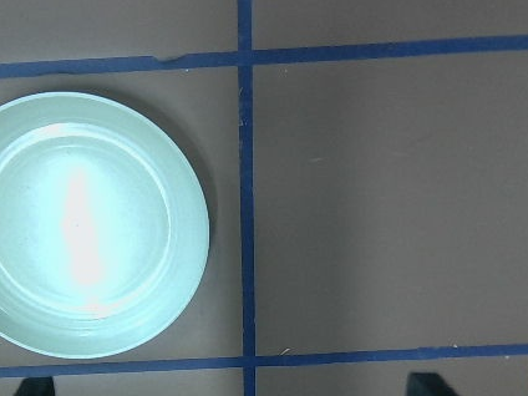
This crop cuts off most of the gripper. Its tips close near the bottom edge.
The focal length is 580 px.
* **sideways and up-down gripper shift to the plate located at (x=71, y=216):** 10 cm left / 0 cm up
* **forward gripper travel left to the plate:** 27 cm
